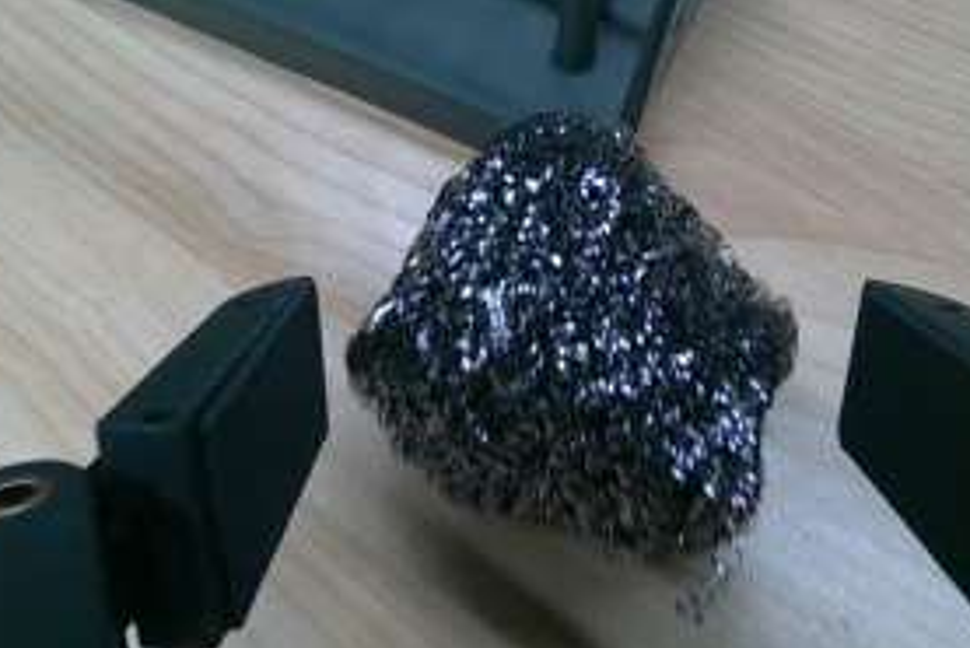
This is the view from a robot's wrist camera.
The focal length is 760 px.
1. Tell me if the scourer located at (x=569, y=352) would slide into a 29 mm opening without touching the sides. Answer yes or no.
no
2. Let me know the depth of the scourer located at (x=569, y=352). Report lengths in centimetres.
9.1 cm
